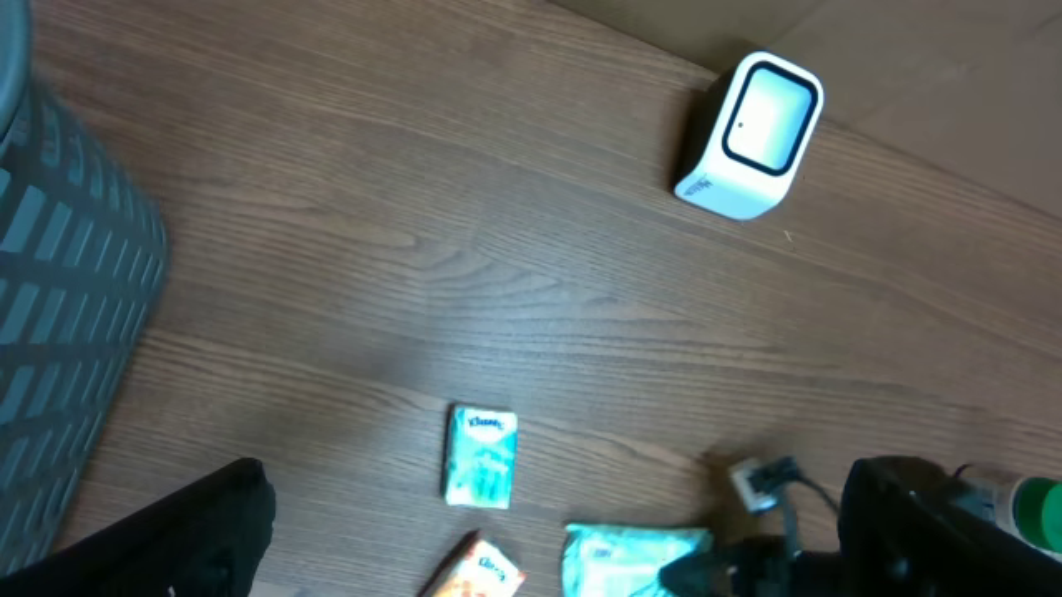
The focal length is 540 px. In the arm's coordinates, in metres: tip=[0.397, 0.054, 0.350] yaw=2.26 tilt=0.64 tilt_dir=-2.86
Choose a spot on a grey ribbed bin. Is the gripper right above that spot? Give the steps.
Grey ribbed bin: pixel (83, 232)
Where the gripper would land: (407, 392)
Error right in the image ≈ -0.158 m
Error up in the image ≈ 0.081 m
Image right, in the arm's axes = (cos(yaw), sin(yaw)) = (cos(2.26), sin(2.26)) = (-0.636, 0.772)
Image up, in the arm's axes = (-sin(yaw), cos(yaw)) = (-0.772, -0.636)
Move = error right × image right + error up × image up = -0.158 × (-0.636, 0.772) + 0.081 × (-0.772, -0.636) = (0.038, -0.173) m
Goal = tip + move = (0.397, 0.054) + (0.038, -0.173) = (0.435, -0.119) m
Length of the move = √(0.038² + (-0.173)²) = 0.177 m
Lined up (within 0.02 m)? 0.177 ≥ 0.02, so no
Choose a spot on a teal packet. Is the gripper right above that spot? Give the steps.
Teal packet: pixel (482, 446)
Where the gripper would land: (407, 392)
Error right in the image ≈ 0.056 m
Error up in the image ≈ -0.040 m
Image right, in the arm's axes = (cos(yaw), sin(yaw)) = (cos(2.26), sin(2.26)) = (-0.636, 0.772)
Image up, in the arm's axes = (-sin(yaw), cos(yaw)) = (-0.772, -0.636)
Move = error right × image right + error up × image up = 0.056 × (-0.636, 0.772) + (-0.040) × (-0.772, -0.636) = (-0.005, 0.069) m
Goal = tip + move = (0.397, 0.054) + (-0.005, 0.069) = (0.392, 0.123) m
Length of the move = √((-0.005)² + 0.069²) = 0.069 m
Lined up (within 0.02 m)? 0.069 ≥ 0.02, so no
